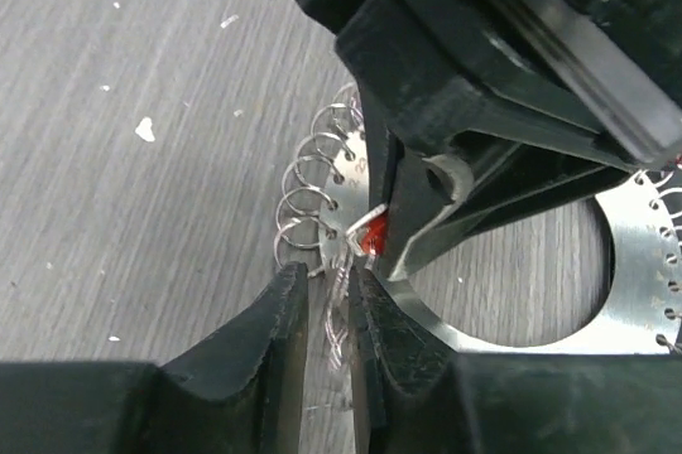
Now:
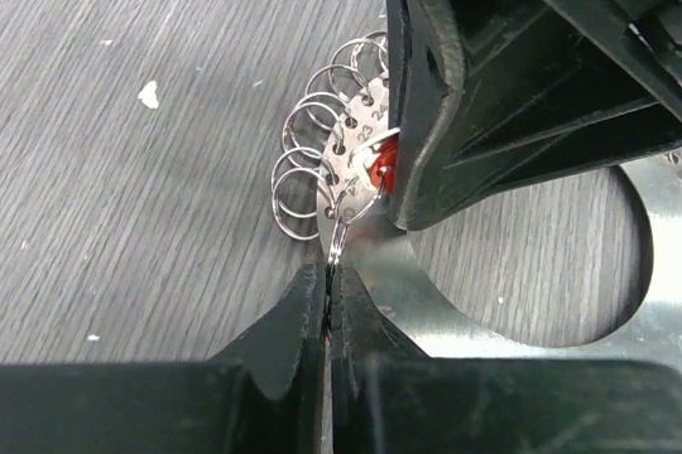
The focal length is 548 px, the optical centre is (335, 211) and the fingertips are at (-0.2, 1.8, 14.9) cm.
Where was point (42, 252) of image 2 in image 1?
[64, 271]
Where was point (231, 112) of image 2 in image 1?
[217, 139]
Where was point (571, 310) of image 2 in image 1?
[549, 314]
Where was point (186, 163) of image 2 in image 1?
[181, 186]
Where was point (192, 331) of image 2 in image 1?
[198, 326]
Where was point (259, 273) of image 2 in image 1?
[251, 274]
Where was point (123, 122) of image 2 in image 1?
[124, 155]
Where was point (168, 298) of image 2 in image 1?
[175, 300]
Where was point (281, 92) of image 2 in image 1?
[258, 118]
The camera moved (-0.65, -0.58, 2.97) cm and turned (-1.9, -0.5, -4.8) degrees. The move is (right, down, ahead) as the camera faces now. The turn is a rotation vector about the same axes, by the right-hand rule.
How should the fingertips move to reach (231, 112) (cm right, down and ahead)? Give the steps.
In image 1: (217, 139)
Lens distortion: small
Corrected for the turn = (217, 139) rotated by (1.9, 0.5, 4.8) degrees = (229, 111)
Parallax in x = 229 - 231 = -2 px, too small to triangulate
Depth by eye ≈ 18.8 cm
Right of the camera = (x - centre x) × depth / focal length = (231 - 335) × 18.8 / 548 = -3.6 cm
Down from the camera = (y - centre y) × depth / focal length = (112 - 211) × 18.8 / 548 = -3.4 cm
From the fingertips = (right, down, depth) - fingertips = (-3.6, -3.4, 18.8) - (-0.2, 1.8, 14.9) = (-3.4, -5.2, 3.9) cm
Between the fingers? no
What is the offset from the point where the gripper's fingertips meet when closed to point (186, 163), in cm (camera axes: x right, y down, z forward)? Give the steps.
In image 1: (181, 186)
Lens distortion: small
Corrected for the turn = (181, 186) rotated by (1.9, 0.5, 4.8) degrees = (189, 155)
Parallax in y = 155 - 163 = -8 px, too small to triangulate
Depth by eye ≈ 18.0 cm
Right of the camera = (x - centre x) × depth / focal length = (186 - 335) × 18.0 / 548 = -4.9 cm
Down from the camera = (y - centre y) × depth / focal length = (163 - 211) × 18.0 / 548 = -1.6 cm
From the fingertips = (right, down, depth) - fingertips = (-4.9, -1.6, 18.0) - (-0.2, 1.8, 14.9) = (-4.7, -3.4, 3.1) cm
Between the fingers? no
